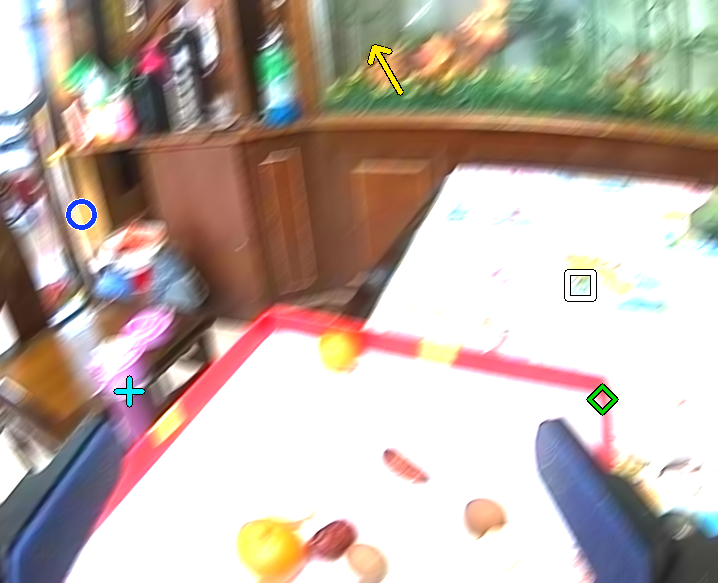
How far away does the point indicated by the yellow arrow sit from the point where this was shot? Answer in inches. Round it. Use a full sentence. Judging by eye, the point indicated by the yellow arrow is 54 inches from the camera.
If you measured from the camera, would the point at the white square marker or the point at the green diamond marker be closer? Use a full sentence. The nearer to the camera, of the point at the white square marker and the point at the green diamond marker, is the point at the green diamond marker.
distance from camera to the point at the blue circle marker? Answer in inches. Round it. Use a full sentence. From the lens, the point at the blue circle marker is about 73 inches away.
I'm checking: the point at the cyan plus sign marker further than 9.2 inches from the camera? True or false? True
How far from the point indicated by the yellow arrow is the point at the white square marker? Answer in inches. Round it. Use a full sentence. Measured point to point, the point at the white square marker and the point indicated by the yellow arrow are 47 inches apart.
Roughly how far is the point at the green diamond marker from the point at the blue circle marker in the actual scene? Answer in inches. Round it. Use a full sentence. As the crow flies, the point at the green diamond marker to the point at the blue circle marker is 84 inches.
